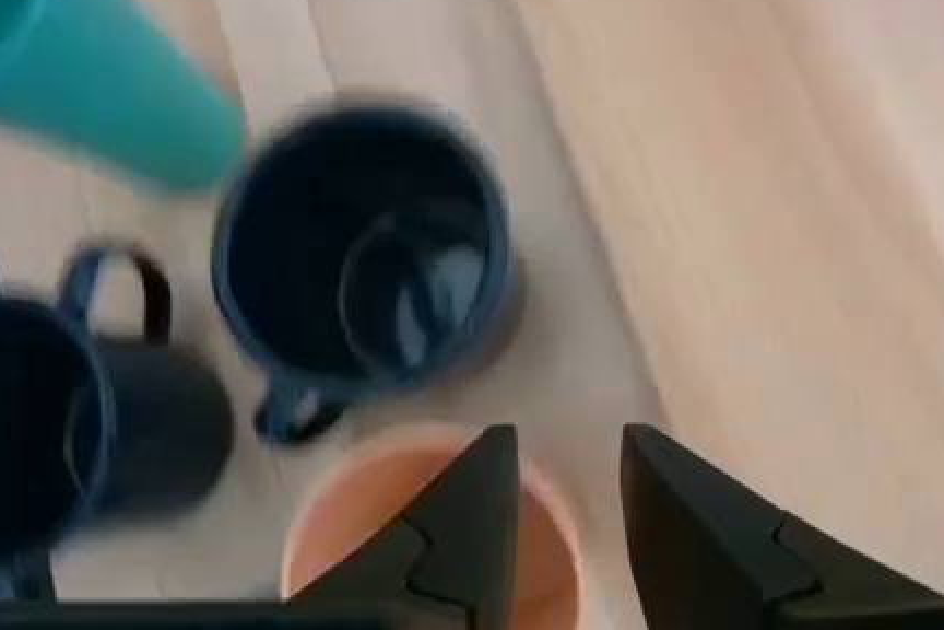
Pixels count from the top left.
> With depth measured from the camera, does `depth(the orange cup) > depth(the navy mug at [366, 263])` hold?
no
> Suppose a sheet of paper hides the photo's left half. Would most of the handle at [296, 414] be hidden?
yes
